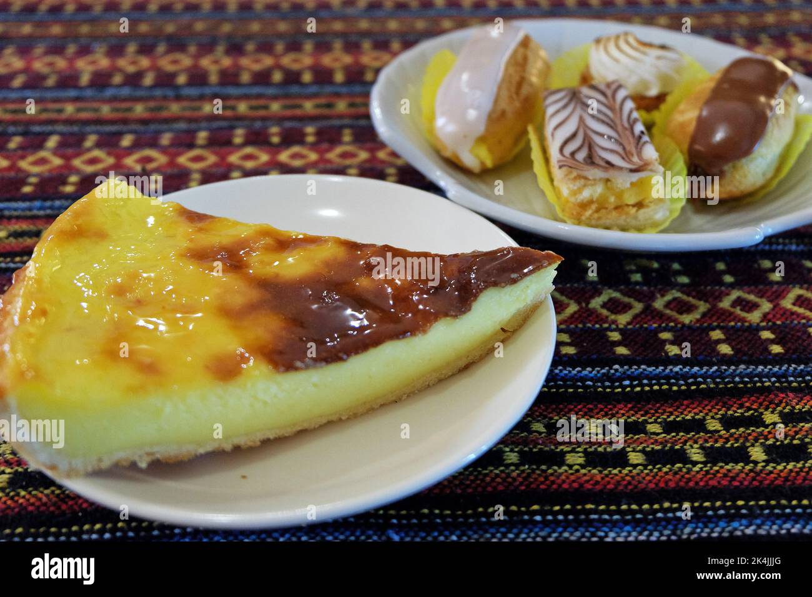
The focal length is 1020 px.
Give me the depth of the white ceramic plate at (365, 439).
Approximately 30.9 cm.
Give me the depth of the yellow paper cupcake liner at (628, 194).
Approximately 38.7 cm.
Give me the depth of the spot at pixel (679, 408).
Approximately 33.3 cm.
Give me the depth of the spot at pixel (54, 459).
Approximately 28.6 cm.
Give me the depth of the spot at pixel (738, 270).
Approximately 39.1 cm.
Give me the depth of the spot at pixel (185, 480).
Approximately 29.5 cm.
